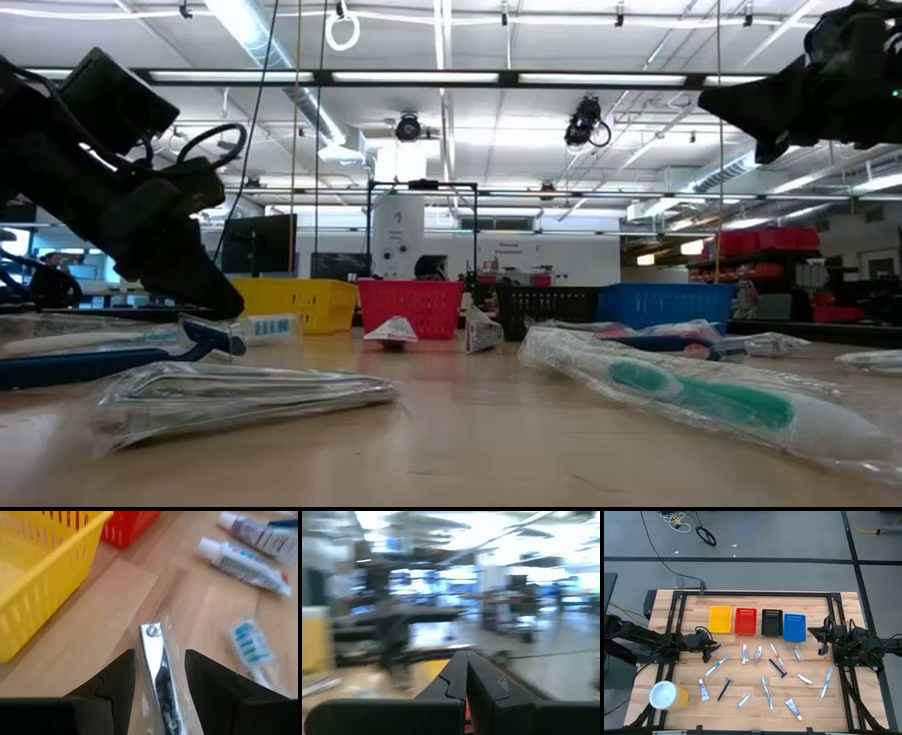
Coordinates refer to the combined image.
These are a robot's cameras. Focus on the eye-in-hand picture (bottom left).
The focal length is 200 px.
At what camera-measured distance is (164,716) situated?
0.117m

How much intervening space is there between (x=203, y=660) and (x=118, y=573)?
0.376 feet

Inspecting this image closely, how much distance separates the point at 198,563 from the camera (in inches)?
8.12

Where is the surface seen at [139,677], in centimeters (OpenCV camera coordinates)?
(-0.6, 3.5, 12.9)

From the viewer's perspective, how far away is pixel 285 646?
0.172m

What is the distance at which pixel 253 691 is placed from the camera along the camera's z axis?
0.062m

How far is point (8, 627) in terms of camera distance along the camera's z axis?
0.299 ft

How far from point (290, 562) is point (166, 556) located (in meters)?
0.151

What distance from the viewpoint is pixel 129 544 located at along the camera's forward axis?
0.622ft

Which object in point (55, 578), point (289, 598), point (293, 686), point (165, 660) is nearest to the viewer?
point (55, 578)

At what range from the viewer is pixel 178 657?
0.470 ft

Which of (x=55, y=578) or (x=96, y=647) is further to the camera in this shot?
(x=96, y=647)

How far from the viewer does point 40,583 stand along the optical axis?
0.094 m

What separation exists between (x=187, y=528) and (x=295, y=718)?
237 millimetres

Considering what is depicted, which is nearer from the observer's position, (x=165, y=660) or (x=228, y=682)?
(x=228, y=682)

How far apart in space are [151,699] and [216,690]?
0.061 m

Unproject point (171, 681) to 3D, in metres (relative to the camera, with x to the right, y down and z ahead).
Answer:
(0.014, 0.036, 0.125)

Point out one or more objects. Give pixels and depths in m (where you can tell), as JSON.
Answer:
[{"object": "silvery clipper", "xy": [160, 688], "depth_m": 0.122}, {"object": "clear packet", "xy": [153, 654]}]
